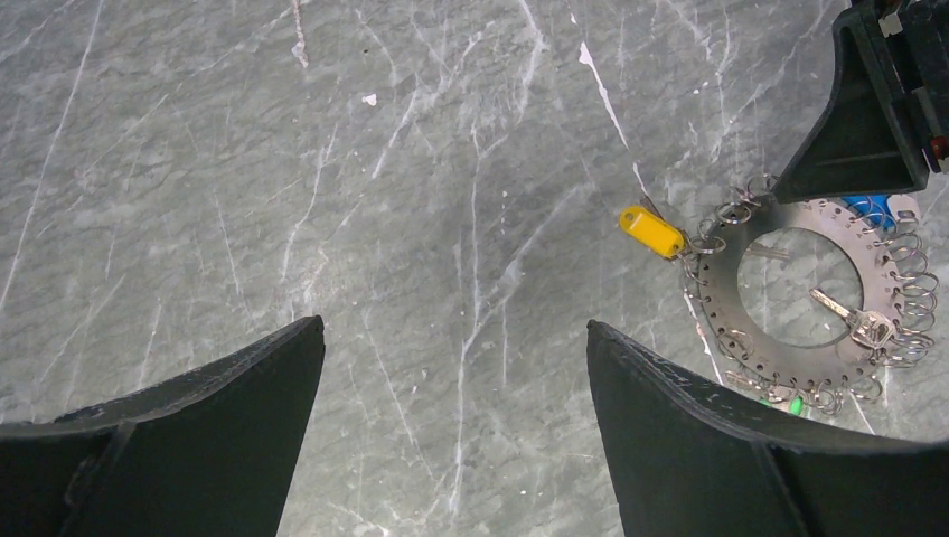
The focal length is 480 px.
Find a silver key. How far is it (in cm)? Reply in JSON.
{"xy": [871, 327], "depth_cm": 32.8}
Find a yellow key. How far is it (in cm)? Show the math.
Pixel: (640, 223)
Edge pixels: (623, 211), (680, 250)
Apparent size = √((680 − 623)² + (250 − 211)²) = 69 px
True size ≈ 4.8 cm
Distance from the camera = focal length × true size / apparent size = 480 × 4.8 / 69 = 33.4 cm
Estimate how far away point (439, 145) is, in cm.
37.8
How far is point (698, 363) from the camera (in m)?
0.330
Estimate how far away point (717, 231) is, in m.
0.349
